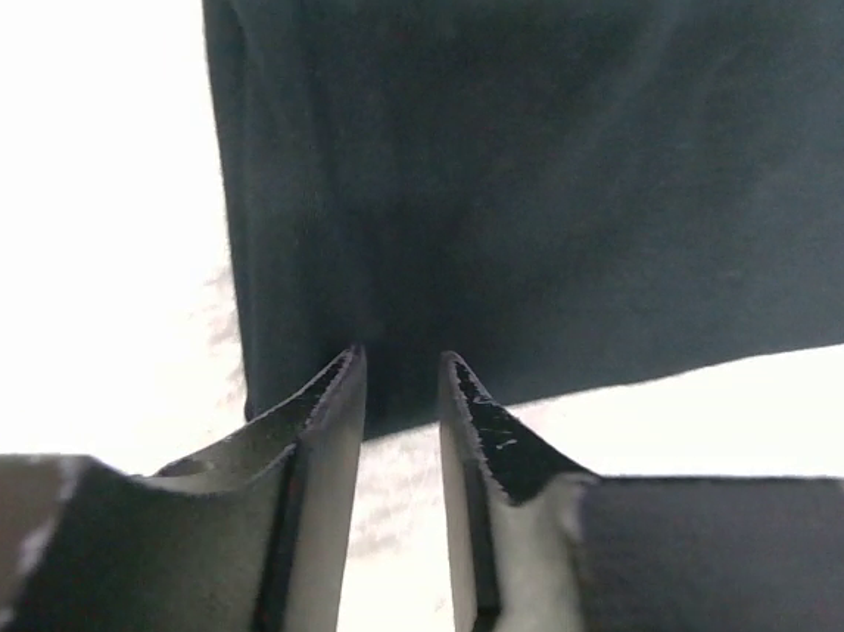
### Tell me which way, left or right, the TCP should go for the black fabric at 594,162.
Easy: right.

